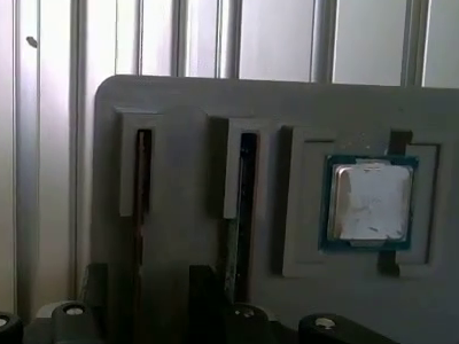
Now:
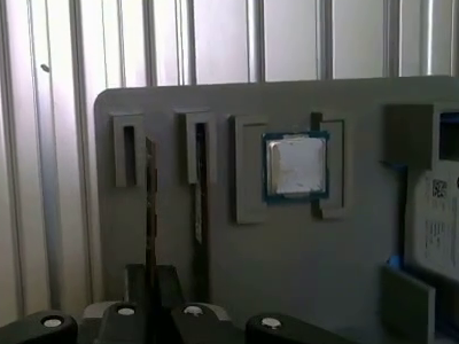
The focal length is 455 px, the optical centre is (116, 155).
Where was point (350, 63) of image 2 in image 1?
[445, 68]
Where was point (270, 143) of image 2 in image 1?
[337, 169]
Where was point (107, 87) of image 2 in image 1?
[116, 71]
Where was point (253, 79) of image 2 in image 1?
[314, 79]
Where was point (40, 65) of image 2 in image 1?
[25, 38]
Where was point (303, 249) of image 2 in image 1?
[364, 315]
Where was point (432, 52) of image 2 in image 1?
out of view
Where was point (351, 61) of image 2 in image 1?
[447, 66]
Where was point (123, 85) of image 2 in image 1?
[138, 71]
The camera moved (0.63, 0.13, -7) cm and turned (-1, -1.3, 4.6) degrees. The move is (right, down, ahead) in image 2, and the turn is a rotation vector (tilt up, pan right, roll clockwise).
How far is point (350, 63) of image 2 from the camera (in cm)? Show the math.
Match in image 1: (445, 68)
Lens distortion: small
Without the rotation = (445, 68) rotated by (1, 1.3, -4.6) degrees = (454, 31)
Disparity in x = 454 - 350 = 104 px
Pixels from centre = 454 - 116 = 338 px
Depth = (focal length * move right - pixels from centre * move ahead) / disparity = (455 * 0.63 - 338 * (-7)) / 104 = (286.65 - (-2366)) / 104 = 2652.65 / 104 = 25.5 cm
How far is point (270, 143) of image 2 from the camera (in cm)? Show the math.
Match in image 1: (337, 169)
Lens distortion: small
Without the rotation = (337, 169) rotated by (1, 1.3, -4.6) degrees = (350, 143)
Disparity in x = 350 - 270 = 80 px
Pixels from centre = 350 - 116 = 234 px
Depth = (focal length * move right - pixels from centre * move ahead) / disparity = (455 * 0.63 - 234 * (-7)) / 80 = (286.65 - (-1638)) / 80 = 1924.65 / 80 = 24.1 cm
